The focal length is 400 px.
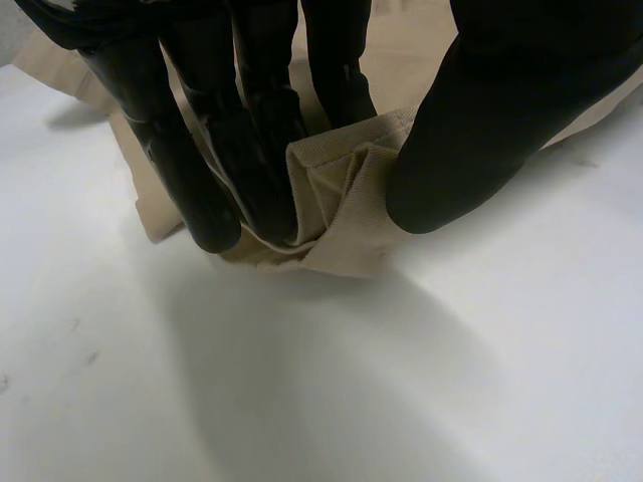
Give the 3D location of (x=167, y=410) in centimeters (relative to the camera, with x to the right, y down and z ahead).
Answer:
(-5.5, 5.9, 13.8)

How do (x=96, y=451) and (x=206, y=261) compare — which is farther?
(x=206, y=261)

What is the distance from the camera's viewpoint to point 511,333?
0.129m

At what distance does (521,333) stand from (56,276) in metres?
0.217

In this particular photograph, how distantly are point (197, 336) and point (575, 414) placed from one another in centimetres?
12.9

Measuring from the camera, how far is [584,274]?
0.137 meters

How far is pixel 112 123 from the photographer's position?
0.319 m

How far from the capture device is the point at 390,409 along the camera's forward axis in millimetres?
122

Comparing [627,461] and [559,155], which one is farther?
[559,155]

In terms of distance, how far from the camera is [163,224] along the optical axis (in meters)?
0.206

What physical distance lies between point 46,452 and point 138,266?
0.084 metres

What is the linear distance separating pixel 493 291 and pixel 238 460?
0.102 meters

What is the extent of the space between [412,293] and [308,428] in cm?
5.8

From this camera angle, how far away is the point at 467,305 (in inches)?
5.42

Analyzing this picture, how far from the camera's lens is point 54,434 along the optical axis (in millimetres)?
141

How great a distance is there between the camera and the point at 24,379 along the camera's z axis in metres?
0.161

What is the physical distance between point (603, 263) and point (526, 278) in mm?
27

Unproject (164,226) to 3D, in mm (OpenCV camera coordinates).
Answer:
(-82, -9, 205)

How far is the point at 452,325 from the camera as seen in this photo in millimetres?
134

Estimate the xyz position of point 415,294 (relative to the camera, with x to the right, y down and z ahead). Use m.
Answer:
(0.034, 0.018, 0.144)
